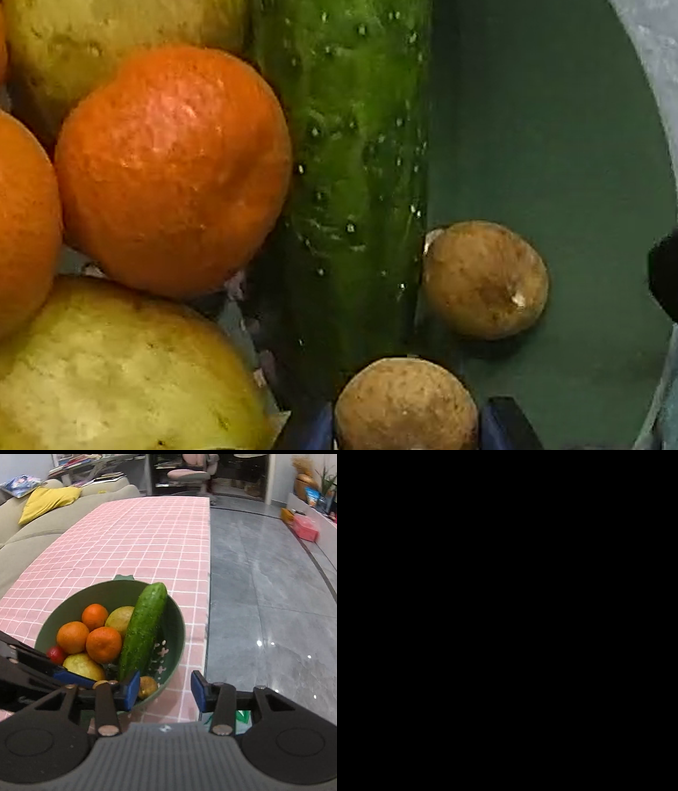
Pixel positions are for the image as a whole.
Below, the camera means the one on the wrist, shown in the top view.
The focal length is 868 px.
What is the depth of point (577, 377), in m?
0.177
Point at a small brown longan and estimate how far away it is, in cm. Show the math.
Pixel: (485, 278)
Endpoints: (422, 281), (550, 281)
Size in the image = 550 - 422 = 128 px
True size: about 2.8 cm
Depth = focal length * true size / size in the image = 868 * 2.8 / 128 = 19.0 cm
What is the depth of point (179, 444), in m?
0.140
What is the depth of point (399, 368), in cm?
14.5
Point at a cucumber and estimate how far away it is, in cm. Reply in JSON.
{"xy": [346, 44], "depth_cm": 16.6}
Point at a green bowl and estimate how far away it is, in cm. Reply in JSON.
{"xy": [564, 91], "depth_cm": 19.9}
